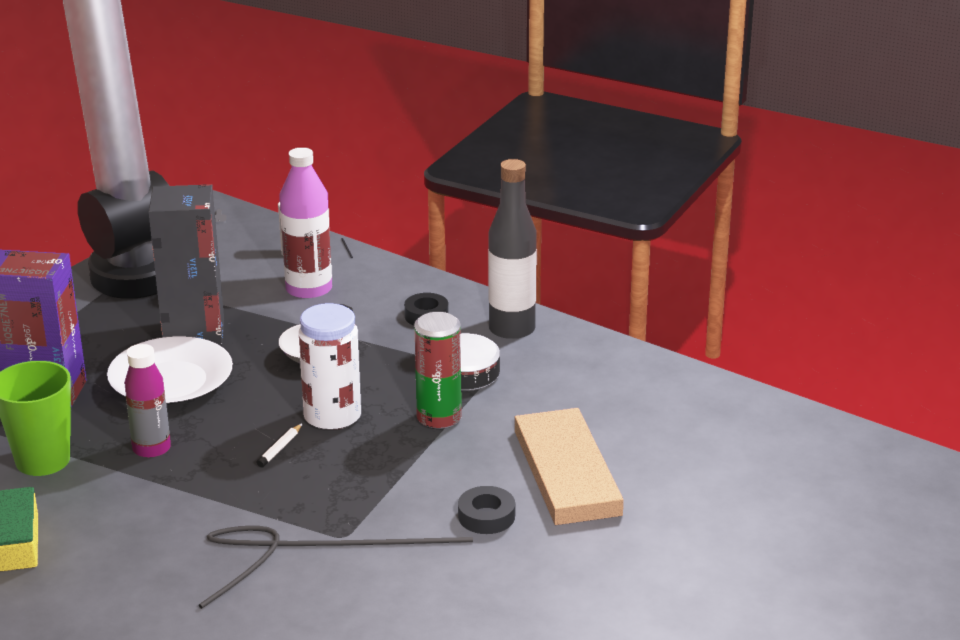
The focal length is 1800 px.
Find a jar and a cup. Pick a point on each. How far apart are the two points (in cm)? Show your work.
Jar: pixel (329, 366), depth: about 206.7 cm
Cup: pixel (36, 415), depth: about 198.9 cm
Offset in the image plane: about 32.1 cm
Depth offset = 206.7 - 198.9 = 7.8 cm
Total distance = sqrt(offset in the image plane^2 + depth offset^2) = sqrt(32.1^2 + 7.8^2) = 33.0 cm
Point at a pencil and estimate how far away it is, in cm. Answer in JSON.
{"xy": [278, 446], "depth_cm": 207.4}
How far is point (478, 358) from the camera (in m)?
2.188
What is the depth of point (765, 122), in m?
4.317
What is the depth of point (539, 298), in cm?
355.0
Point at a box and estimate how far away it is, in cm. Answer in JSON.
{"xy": [568, 466], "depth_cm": 201.4}
